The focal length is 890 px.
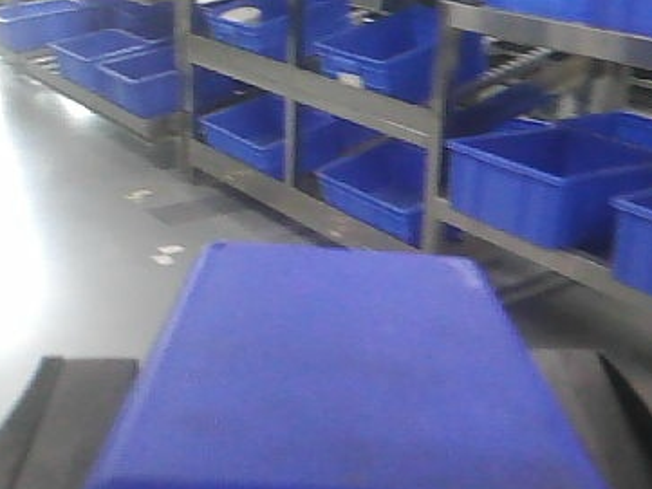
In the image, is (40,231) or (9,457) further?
(40,231)

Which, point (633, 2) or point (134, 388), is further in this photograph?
point (633, 2)

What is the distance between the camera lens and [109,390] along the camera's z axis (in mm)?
102

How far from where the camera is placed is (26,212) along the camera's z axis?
120.59 inches

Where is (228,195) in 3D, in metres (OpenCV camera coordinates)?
(-0.365, -0.183, 3.291)

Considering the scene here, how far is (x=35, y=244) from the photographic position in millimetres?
2822

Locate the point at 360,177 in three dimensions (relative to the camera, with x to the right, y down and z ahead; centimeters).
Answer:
(10.9, -21.4, 279.8)

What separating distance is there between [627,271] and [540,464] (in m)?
1.812

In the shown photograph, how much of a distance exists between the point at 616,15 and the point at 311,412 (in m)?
1.907

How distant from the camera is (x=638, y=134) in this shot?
236.2cm

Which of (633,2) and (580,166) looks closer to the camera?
(633,2)

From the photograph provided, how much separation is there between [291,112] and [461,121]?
691 mm

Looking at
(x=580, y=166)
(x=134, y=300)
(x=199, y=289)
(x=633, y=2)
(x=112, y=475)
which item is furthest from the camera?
(x=134, y=300)

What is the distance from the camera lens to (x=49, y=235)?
289.9 cm

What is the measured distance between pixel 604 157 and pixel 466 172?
0.440m

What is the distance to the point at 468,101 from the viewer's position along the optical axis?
2349 millimetres

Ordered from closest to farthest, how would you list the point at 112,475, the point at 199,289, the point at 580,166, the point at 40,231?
the point at 112,475 < the point at 199,289 < the point at 580,166 < the point at 40,231

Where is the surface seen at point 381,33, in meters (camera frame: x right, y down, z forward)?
(0.176, -0.665, 2.727)

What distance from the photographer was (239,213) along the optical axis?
3129 mm

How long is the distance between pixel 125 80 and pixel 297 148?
37.50 inches

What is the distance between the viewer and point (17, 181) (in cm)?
335.2

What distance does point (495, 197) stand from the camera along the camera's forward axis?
2.044m

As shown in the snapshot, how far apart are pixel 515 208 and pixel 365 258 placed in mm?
1933
